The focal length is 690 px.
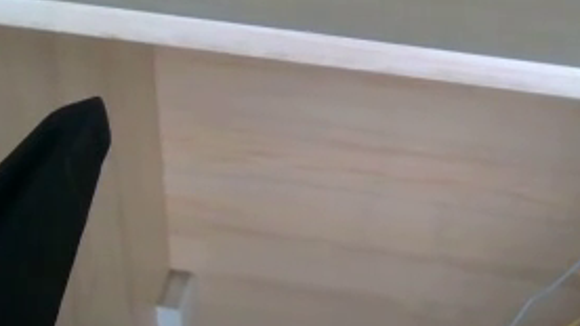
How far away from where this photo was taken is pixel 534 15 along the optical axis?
1.301ft

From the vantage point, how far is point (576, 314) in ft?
3.66

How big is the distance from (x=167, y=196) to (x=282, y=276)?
24.4cm

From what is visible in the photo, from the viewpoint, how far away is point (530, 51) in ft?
1.18

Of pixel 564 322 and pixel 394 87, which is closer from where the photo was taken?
pixel 394 87

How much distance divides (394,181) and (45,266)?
0.93 m

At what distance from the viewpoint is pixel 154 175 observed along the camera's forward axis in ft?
3.37

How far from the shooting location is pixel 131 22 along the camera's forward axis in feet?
1.22

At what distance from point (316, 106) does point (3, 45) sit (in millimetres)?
460

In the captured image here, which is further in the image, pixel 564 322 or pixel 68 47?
pixel 564 322

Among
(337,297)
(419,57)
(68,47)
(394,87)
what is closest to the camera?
(419,57)

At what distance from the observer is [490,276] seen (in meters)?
1.10

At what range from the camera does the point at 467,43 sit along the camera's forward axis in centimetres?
36.1

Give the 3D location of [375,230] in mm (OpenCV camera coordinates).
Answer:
(138, 108, 1083)

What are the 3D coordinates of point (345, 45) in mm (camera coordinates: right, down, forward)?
(31, -61, 358)

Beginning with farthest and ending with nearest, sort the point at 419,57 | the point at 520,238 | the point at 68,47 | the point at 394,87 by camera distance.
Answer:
the point at 520,238 > the point at 394,87 > the point at 68,47 > the point at 419,57

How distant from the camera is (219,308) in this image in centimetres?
126.6

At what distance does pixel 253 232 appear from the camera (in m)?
1.13

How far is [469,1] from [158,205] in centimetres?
75.1

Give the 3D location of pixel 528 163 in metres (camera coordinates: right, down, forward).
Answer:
(0.339, 0.002, 0.955)

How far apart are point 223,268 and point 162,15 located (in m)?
0.86

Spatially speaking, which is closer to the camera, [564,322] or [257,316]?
[564,322]

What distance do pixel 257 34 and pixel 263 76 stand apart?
22.53 inches
